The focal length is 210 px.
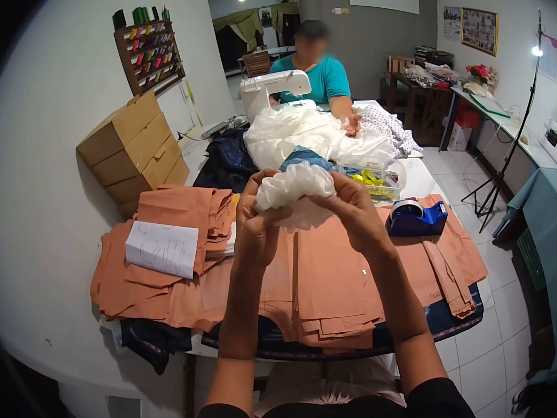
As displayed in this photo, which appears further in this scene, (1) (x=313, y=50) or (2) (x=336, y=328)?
(1) (x=313, y=50)

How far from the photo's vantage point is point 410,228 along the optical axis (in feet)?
1.542

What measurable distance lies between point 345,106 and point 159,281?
1.023 meters

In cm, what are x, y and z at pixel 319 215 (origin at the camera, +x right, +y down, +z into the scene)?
(5.6, 0.9, 28.9)

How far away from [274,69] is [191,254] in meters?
1.075

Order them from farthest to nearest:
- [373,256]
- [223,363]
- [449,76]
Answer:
[449,76] > [223,363] > [373,256]

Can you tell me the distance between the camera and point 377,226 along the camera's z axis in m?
0.238

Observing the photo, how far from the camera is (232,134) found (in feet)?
2.859

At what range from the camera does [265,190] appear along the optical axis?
259 millimetres

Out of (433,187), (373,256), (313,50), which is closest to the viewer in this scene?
(373,256)

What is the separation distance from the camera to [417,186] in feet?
1.939

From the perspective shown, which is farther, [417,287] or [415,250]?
[415,250]

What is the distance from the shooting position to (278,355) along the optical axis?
0.378m

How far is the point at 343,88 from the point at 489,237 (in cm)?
160.7

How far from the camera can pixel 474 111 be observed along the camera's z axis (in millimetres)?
1215

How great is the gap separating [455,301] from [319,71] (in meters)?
1.188

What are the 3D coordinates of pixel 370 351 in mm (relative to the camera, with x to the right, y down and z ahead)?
(184, 302, 343)

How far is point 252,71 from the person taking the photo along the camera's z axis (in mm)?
3013

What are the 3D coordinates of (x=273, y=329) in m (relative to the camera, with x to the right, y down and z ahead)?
(-0.016, 0.259, 0.411)

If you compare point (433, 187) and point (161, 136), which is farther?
point (161, 136)

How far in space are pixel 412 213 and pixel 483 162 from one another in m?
1.793

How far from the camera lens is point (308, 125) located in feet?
2.305

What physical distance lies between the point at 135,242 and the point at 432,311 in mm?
757
